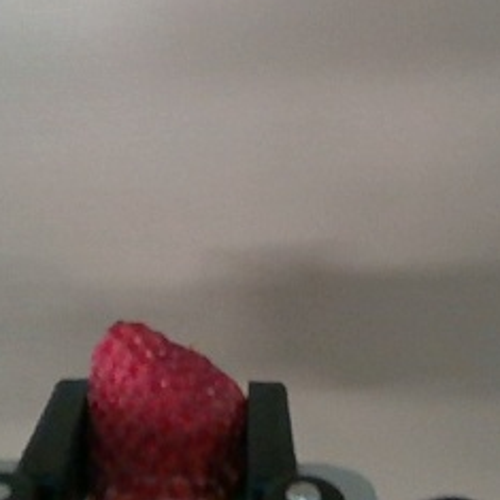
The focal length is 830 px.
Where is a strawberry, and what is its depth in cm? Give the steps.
Position in the image: (169, 413)
Endpoints: (90, 433), (244, 439)
Apparent span = sqrt((244 - 90)**2 + (439 - 433)**2) = 154 px
True span ~ 2.6 cm
Depth = focal length * true span / apparent span = 830 * 2.6 / 154 = 14.0 cm
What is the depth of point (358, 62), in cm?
18.6
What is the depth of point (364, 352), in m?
0.206
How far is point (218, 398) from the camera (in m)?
0.144
